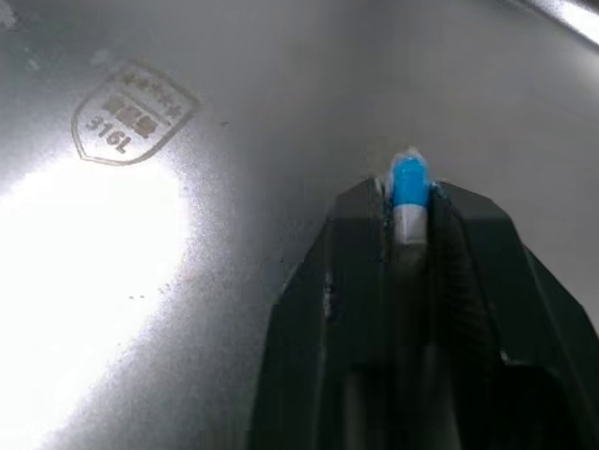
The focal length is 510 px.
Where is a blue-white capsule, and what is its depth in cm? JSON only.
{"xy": [406, 184], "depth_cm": 10.0}
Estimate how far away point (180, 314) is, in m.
0.092
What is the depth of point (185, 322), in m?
0.092
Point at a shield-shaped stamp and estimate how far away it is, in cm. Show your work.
Location: (129, 112)
Opposite edges: (86, 160), (167, 78)
Size in pixels = √((167 - 86)² + (160 - 78)²) = 115 px
Real size ≈ 2.4 cm
Distance = focal length · real size / size in pixels = 510 · 2.4 / 115 = 10.6 cm
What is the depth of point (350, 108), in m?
0.118
